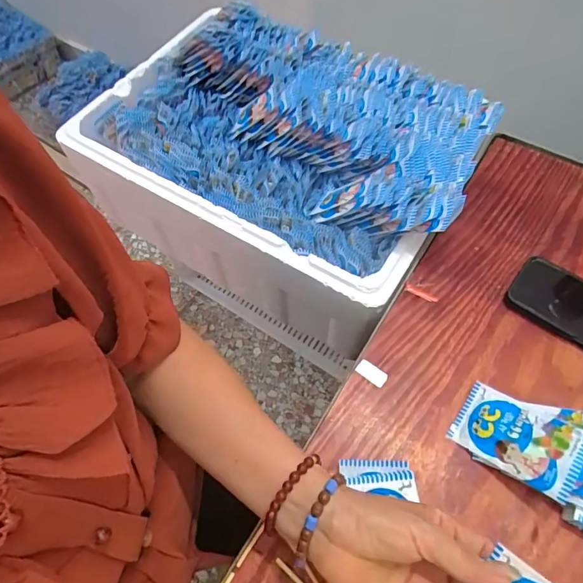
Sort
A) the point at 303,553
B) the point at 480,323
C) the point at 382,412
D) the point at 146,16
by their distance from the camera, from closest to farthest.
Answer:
the point at 303,553 < the point at 382,412 < the point at 480,323 < the point at 146,16

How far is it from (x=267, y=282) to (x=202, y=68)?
0.398 metres

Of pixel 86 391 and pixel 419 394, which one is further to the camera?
pixel 419 394

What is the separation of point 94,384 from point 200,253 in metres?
0.445

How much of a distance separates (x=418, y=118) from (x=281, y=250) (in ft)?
0.904

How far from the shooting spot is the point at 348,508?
0.287m

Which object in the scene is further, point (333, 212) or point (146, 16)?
point (146, 16)

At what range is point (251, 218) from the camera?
560 millimetres

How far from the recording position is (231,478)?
32.1 cm

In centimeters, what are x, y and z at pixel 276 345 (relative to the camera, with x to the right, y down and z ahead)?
(-4.3, 15.0, 113.2)

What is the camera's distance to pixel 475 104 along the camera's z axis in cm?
60.1

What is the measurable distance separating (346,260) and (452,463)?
250 millimetres

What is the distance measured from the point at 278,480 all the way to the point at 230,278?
1.319 ft

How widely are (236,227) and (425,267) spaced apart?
9.77 inches

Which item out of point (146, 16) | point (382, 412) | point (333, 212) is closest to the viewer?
point (382, 412)

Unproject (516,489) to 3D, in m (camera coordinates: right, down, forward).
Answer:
(0.209, 0.183, 0.387)

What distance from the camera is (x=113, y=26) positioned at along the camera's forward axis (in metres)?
1.087

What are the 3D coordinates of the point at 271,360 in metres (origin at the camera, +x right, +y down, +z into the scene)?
(-0.055, 0.190, 1.121)

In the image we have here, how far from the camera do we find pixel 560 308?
2.135 ft

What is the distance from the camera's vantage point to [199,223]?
562 millimetres

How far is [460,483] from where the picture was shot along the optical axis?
15.52 inches

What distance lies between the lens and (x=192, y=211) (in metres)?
0.552
